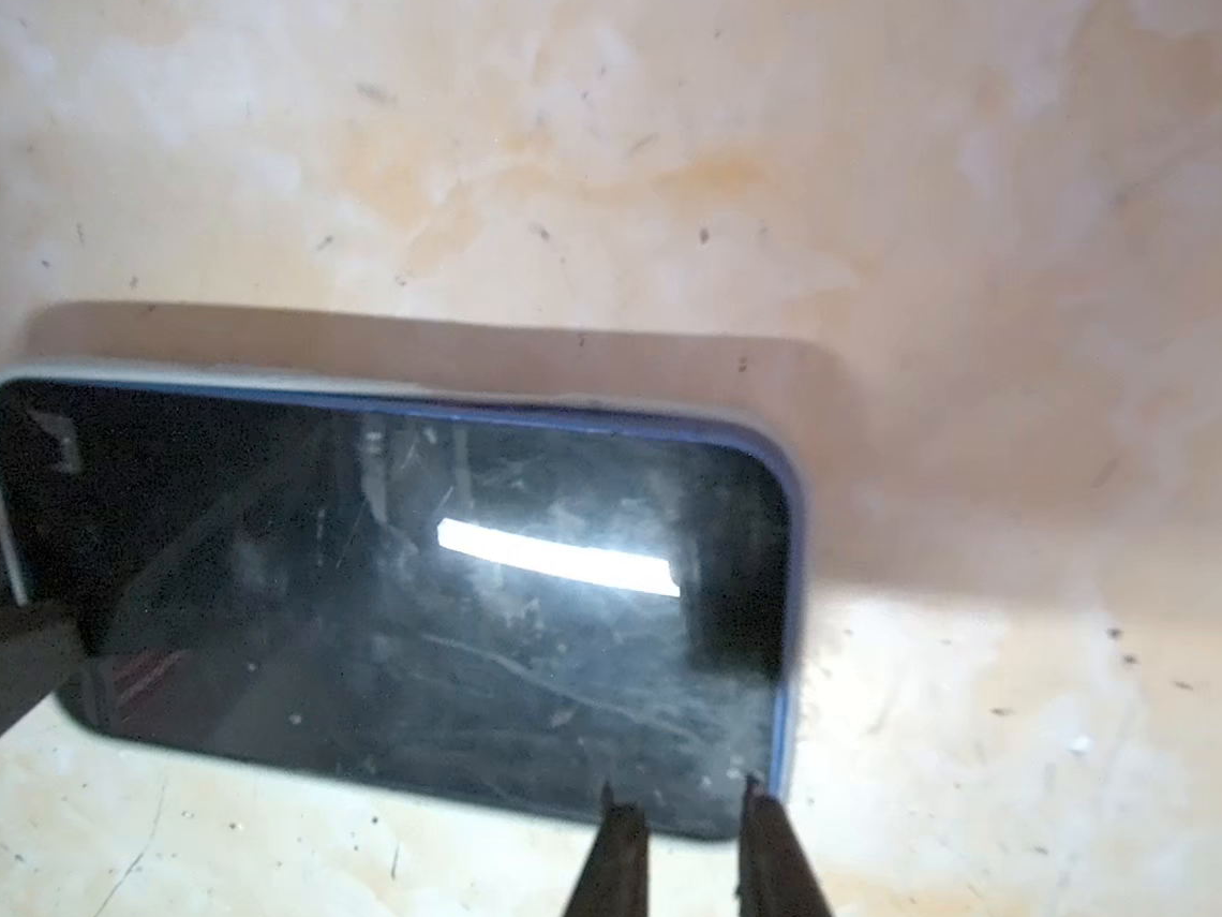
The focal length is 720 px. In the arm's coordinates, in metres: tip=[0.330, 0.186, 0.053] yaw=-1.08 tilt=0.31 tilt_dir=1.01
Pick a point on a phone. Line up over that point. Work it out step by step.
Phone: at (460, 597)
Going straight down, the gripper lands at: (711, 727)
Gap right in the image ~ -0.044 m
Gap up in the image ~ 0.020 m
Image right, in the arm's axes = (cos(yaw), sin(yaw)) = (cos(-1.08), sin(-1.08)) = (0.471, -0.882)
Image up, in the arm's axes = (-sin(yaw), cos(yaw)) = (0.882, 0.471)
Move = gap right * image right + gap up * image up = -0.044 * (0.471, -0.882) + 0.020 * (0.882, 0.471) = (-0.003, 0.048) m
New position = tip + move = (0.330, 0.186) + (-0.003, 0.048) = (0.327, 0.234) m
Distance to move = sqrt((-0.003)**2 + 0.048**2) = 0.048 m
Lined up to begin with (within 0.02 m)? 0.048 >= 0.02, so no
